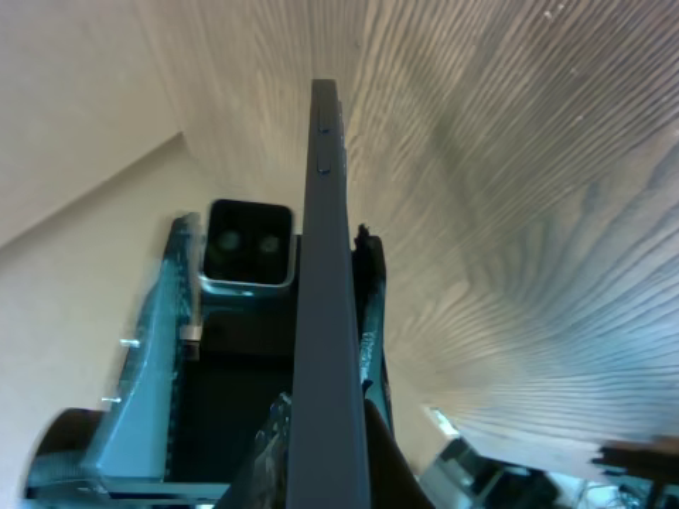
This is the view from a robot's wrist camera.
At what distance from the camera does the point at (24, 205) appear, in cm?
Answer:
73.7 cm
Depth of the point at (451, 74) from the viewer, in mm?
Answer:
265 mm
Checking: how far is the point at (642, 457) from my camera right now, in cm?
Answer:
37.7 cm
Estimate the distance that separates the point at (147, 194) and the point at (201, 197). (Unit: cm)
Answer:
10.6 cm
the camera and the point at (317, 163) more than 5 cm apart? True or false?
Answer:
True
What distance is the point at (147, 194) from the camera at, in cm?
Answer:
91.7 cm
